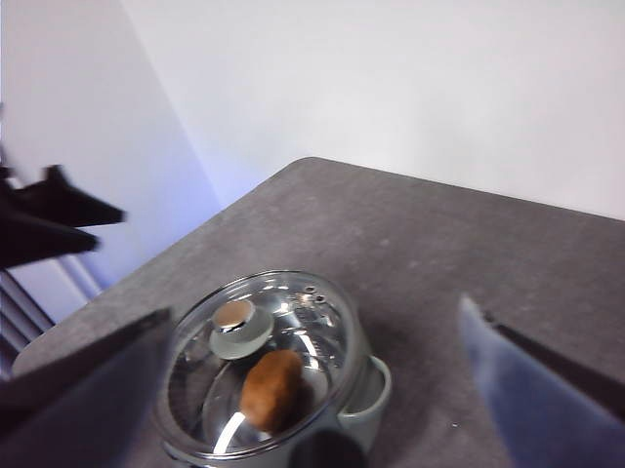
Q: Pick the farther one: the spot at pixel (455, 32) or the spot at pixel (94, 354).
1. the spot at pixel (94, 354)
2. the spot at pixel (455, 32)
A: 2.
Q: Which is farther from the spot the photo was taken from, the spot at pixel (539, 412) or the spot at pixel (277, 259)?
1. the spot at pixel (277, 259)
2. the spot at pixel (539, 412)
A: 1.
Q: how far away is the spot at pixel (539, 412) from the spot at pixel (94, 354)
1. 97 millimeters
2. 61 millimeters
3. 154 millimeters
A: 1.
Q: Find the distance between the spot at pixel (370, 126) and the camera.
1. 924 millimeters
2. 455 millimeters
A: 1.
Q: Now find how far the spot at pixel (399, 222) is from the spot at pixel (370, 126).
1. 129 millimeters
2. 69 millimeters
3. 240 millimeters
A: 3.
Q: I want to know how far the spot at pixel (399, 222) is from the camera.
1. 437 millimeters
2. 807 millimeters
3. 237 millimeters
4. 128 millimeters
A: 2.
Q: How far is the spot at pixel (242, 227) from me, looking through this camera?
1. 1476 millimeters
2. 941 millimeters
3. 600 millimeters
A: 2.
